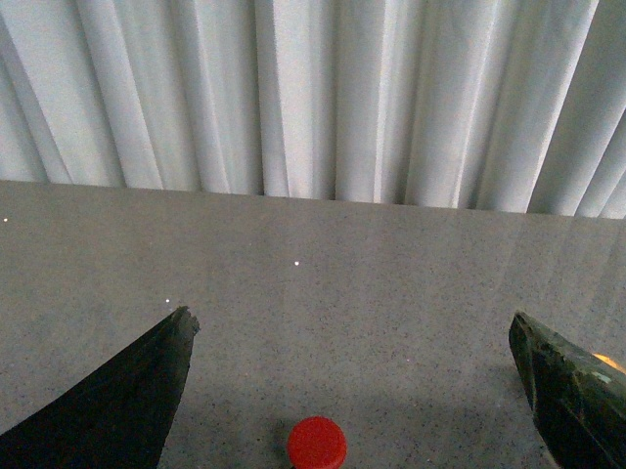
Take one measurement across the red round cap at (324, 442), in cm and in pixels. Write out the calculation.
Actual size ≈ 3.8 cm
Opposite edges: (287, 442), (346, 442)
Apparent size = 346 - 287 = 59 px
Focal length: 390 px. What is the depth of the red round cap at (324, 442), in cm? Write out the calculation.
Distance from the camera = focal length × actual size / apparent size = 390 × 3.8 / 59 = 25.1 cm
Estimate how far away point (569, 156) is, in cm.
62.7
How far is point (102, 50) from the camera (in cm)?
61.1
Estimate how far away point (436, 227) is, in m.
0.648
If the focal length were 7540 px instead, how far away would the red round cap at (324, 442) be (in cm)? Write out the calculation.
Distance from the camera = focal length × actual size / apparent size = 7540 × 3.8 / 59 = 485.6 cm
